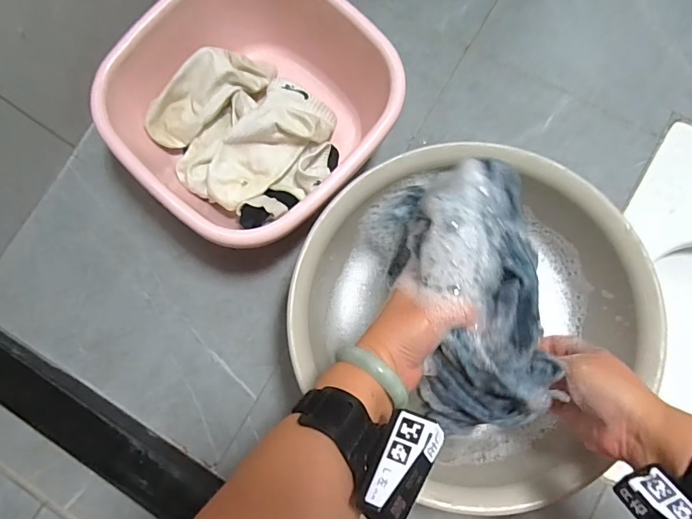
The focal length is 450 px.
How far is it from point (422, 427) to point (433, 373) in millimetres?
89

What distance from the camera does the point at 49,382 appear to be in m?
0.506

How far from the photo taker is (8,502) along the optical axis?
0.516m

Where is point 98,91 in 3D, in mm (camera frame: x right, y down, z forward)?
(-274, -185, 497)

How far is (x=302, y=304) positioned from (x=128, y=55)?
34.9 centimetres

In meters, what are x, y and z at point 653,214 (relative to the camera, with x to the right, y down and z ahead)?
(0.383, -0.055, 0.583)

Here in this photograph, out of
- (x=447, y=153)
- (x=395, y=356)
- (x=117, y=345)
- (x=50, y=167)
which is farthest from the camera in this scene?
(x=50, y=167)

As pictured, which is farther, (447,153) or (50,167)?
(50,167)

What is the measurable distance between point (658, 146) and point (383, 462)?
0.560m

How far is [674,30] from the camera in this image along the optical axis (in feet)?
2.044

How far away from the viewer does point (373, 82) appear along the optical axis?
0.582 metres

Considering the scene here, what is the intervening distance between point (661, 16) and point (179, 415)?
808mm

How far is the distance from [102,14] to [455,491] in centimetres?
67.6

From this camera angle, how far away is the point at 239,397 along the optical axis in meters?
0.543

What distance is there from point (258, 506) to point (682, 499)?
0.262m

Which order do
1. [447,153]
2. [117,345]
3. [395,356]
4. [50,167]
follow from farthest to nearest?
[50,167] → [117,345] → [447,153] → [395,356]

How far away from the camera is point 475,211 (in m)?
0.344

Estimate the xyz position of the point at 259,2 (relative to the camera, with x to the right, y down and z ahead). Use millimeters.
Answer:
(-110, -321, 576)

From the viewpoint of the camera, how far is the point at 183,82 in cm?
56.6

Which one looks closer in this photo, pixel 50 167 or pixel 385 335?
pixel 385 335

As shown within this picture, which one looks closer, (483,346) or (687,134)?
(483,346)

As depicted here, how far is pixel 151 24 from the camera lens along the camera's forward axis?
1.714ft

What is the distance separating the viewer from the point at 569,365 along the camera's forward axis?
15.06 inches
